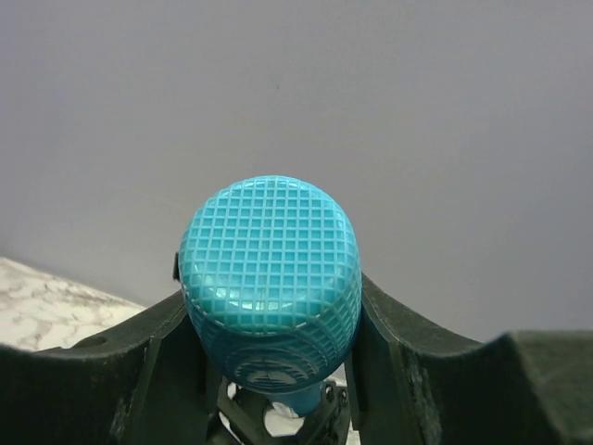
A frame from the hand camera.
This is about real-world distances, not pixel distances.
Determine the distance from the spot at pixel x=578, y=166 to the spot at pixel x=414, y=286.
around 31.4cm
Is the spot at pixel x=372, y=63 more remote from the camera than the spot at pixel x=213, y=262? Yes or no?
yes
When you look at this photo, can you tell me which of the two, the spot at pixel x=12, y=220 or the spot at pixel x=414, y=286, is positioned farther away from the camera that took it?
the spot at pixel x=12, y=220
